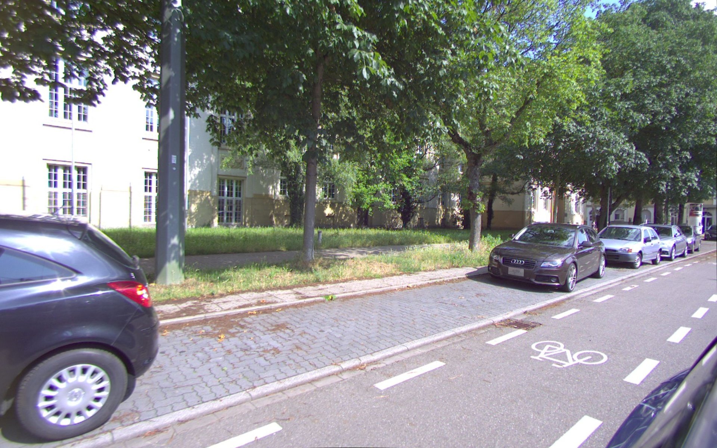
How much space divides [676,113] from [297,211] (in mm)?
21241

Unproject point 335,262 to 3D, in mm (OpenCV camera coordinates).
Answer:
(-470, 1059, 9511)

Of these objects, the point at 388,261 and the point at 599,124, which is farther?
the point at 599,124

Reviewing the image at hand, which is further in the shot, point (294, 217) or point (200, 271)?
point (294, 217)

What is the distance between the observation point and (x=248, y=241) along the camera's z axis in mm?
13167

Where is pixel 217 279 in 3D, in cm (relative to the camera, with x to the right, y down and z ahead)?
(-261, 110, 707)

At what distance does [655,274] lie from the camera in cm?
1098

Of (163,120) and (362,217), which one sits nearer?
(163,120)

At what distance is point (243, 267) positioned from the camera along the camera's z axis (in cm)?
849

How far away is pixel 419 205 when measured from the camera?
39530 mm

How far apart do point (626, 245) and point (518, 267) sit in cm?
668

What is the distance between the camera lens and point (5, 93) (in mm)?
5598

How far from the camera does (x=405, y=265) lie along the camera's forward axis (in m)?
9.76

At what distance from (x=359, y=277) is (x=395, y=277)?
0.82 meters

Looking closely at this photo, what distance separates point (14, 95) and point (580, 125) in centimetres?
1754

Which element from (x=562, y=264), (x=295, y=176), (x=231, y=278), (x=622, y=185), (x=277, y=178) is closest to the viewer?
(x=231, y=278)

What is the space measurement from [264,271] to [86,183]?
17605 mm

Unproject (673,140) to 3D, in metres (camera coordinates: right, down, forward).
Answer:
(15.91, -3.77, 18.46)

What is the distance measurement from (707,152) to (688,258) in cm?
642

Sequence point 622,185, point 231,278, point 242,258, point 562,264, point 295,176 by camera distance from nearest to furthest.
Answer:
1. point 231,278
2. point 562,264
3. point 242,258
4. point 622,185
5. point 295,176

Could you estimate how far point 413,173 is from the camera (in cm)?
3347

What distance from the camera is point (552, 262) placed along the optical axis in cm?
788

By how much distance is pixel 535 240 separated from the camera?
913 cm
